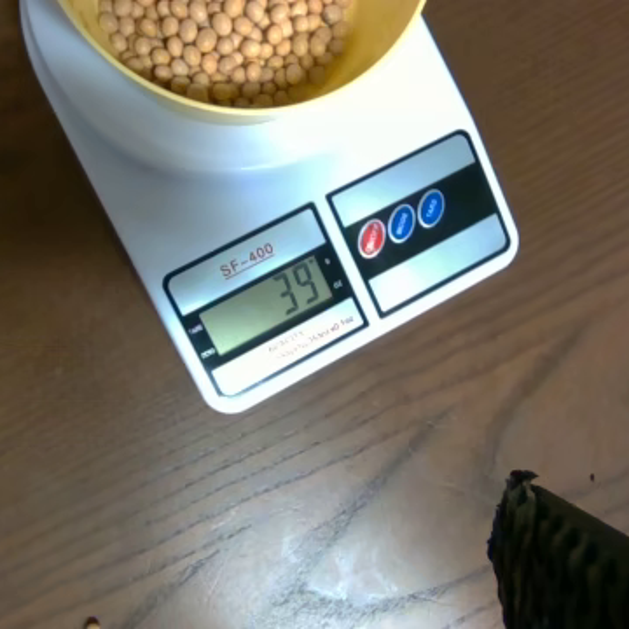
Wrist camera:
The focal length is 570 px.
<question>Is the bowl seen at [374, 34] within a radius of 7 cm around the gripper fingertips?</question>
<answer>no</answer>
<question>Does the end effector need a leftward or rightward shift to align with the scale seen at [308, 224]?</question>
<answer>right</answer>
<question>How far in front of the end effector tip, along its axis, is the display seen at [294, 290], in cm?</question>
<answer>13.7 cm</answer>
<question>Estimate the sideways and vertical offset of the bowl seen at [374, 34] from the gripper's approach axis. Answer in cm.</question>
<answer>4.2 cm right and 7.3 cm up</answer>
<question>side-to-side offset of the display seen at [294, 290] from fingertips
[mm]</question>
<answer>20 mm right</answer>
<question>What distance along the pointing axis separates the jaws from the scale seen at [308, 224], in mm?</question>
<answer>148 mm</answer>
